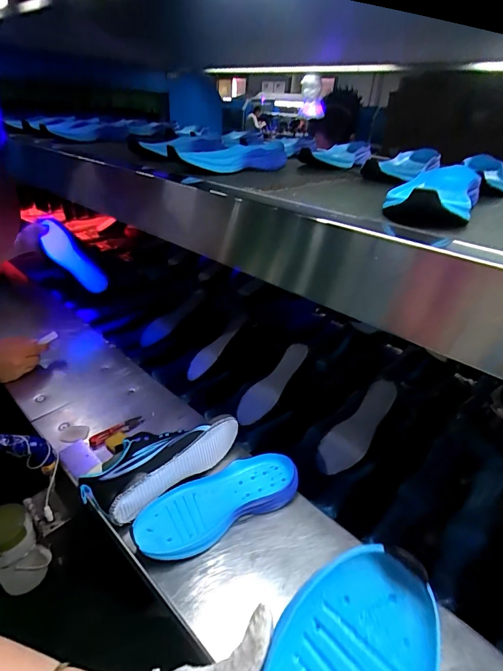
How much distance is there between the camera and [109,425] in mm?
713

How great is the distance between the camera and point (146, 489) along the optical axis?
0.54 m

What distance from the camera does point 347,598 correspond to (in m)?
0.26

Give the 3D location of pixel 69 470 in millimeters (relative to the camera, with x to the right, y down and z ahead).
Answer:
(-303, 224, 626)

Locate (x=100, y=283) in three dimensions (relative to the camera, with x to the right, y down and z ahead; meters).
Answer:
(-0.426, -0.145, 1.060)

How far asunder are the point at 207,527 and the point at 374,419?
1.275ft

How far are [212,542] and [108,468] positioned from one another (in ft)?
0.61

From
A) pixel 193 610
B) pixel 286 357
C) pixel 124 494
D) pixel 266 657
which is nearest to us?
pixel 266 657

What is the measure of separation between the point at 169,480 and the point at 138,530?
80mm

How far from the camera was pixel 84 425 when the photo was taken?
69.8 cm

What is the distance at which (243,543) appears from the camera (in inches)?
20.88

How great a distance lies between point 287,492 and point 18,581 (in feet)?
1.48

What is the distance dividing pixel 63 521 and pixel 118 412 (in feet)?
0.67

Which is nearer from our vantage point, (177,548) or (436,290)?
(177,548)

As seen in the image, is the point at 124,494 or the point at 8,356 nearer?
the point at 124,494

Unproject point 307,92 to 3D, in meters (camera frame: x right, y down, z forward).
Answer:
(0.218, -0.954, 1.477)

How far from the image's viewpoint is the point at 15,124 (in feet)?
3.69

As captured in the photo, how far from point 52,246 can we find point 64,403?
496mm

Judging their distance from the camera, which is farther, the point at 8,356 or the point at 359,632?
the point at 8,356

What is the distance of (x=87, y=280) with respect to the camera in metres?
1.06

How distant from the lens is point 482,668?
0.42 meters

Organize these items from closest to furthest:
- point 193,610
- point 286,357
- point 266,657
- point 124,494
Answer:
point 266,657
point 193,610
point 124,494
point 286,357

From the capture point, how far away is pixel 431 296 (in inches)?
29.41
